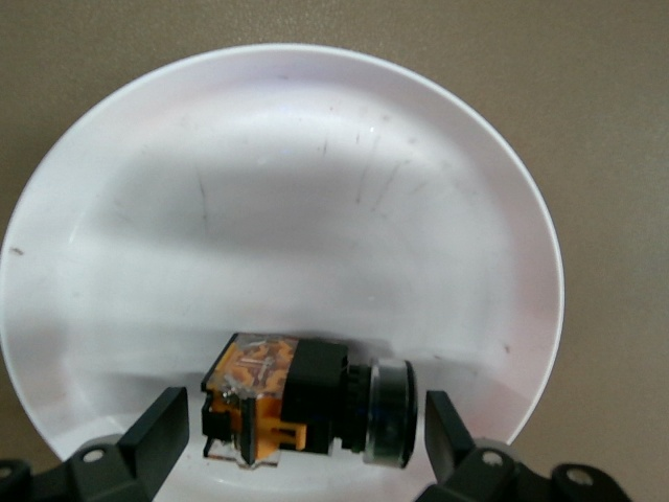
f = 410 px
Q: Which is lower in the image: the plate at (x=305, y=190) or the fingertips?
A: the fingertips
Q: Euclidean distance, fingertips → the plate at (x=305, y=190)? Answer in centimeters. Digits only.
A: 8
